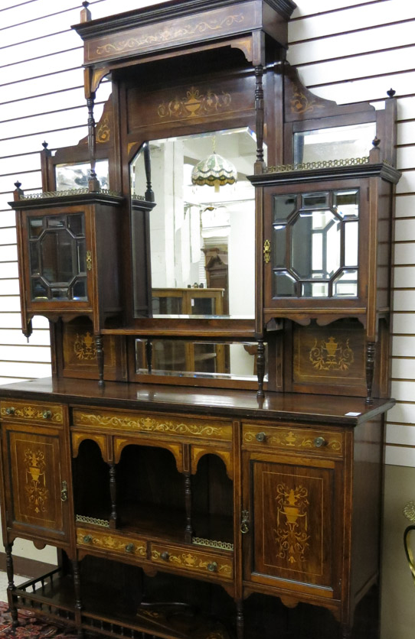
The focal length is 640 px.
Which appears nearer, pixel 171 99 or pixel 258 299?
pixel 258 299

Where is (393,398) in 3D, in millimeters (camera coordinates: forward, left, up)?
(2944, -861, -367)

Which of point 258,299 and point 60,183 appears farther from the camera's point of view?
point 60,183

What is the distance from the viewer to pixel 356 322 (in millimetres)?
2904

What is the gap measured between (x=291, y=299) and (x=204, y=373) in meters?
0.71

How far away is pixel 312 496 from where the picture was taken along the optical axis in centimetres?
255

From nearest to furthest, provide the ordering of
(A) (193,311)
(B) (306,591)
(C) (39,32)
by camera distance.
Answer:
(B) (306,591), (A) (193,311), (C) (39,32)

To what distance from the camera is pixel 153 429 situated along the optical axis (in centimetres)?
293

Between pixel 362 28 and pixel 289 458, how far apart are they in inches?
76.6

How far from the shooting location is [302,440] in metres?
2.55

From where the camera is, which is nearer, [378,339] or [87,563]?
[378,339]

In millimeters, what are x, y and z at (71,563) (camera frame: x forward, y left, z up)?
(3636, 787, -1416)

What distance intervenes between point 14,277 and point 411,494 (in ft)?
9.10

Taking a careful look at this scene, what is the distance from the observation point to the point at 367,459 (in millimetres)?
2710

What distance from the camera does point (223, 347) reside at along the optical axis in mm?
3214

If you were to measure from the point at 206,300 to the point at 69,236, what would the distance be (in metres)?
0.81

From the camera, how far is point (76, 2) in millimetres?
3859

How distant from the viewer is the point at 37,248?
3495 millimetres

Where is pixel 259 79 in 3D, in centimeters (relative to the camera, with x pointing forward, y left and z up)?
(286, -23, 105)

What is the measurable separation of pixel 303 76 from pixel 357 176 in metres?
0.73

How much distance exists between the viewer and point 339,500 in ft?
8.22

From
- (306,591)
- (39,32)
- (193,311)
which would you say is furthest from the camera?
(39,32)

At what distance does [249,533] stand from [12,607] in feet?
5.39
